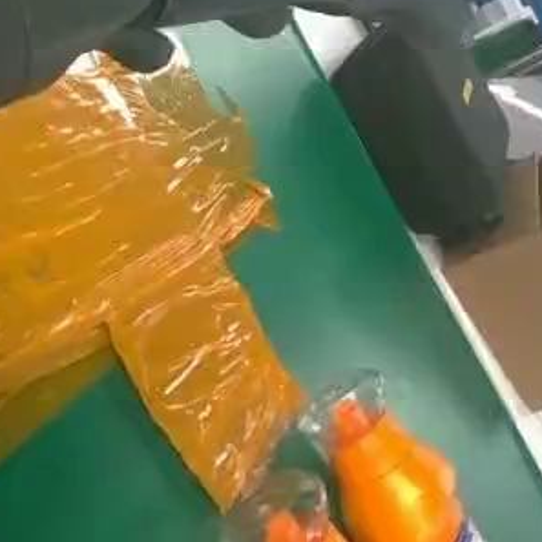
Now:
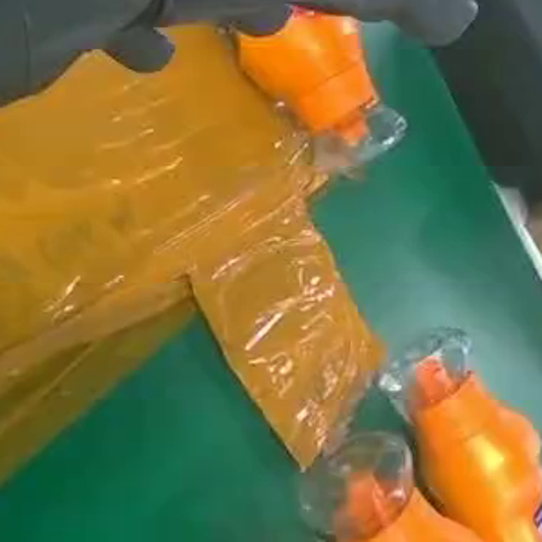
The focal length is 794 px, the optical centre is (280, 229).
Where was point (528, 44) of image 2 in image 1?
[437, 101]
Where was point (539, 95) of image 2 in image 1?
[447, 147]
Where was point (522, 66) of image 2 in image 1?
[431, 120]
